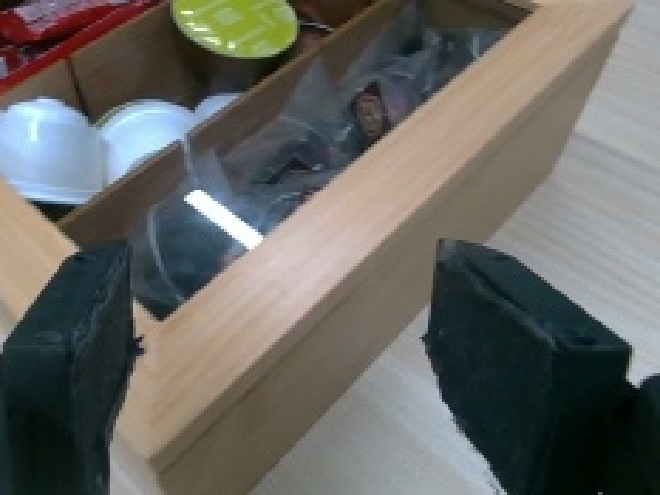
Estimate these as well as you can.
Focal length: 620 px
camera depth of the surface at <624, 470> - 2.9 inches
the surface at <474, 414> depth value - 3.6 inches
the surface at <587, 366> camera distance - 2.9 inches
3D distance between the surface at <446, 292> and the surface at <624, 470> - 1.3 inches
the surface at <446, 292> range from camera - 3.9 inches
